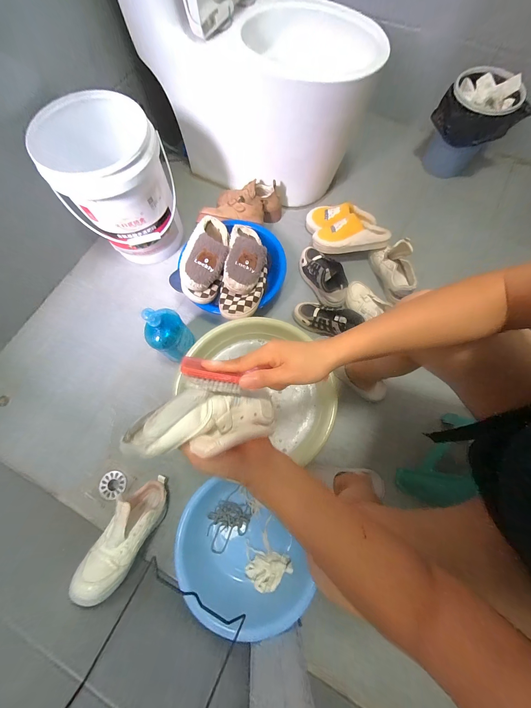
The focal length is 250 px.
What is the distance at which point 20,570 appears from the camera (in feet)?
1.498

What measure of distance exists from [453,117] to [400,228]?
0.371m

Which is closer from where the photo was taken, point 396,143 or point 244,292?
point 244,292

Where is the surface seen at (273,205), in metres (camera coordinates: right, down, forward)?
(0.030, -0.524, 0.876)

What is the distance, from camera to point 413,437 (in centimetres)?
74.8

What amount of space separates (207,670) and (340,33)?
1.492 meters

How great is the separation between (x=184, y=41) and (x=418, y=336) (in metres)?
0.947

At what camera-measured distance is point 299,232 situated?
0.924 m

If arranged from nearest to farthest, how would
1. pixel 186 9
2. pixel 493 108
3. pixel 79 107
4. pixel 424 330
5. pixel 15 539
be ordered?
pixel 424 330
pixel 15 539
pixel 186 9
pixel 79 107
pixel 493 108

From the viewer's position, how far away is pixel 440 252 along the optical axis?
3.543 ft

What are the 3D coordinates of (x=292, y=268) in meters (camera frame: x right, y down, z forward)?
(0.091, -0.293, 0.847)

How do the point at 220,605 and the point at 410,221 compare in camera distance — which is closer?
the point at 220,605

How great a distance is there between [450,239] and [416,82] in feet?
2.024

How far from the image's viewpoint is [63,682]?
0.349m

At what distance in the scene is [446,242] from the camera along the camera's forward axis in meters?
1.066

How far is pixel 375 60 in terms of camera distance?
26.48 inches

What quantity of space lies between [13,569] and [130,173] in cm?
86.0

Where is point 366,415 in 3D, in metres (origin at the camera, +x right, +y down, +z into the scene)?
(0.310, 0.188, 0.764)

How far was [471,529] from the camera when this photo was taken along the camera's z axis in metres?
0.347

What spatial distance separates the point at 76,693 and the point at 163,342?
23.03 inches

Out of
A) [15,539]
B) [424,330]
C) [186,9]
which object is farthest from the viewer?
[186,9]

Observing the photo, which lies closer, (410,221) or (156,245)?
(156,245)

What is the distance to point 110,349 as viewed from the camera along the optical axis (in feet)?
2.716
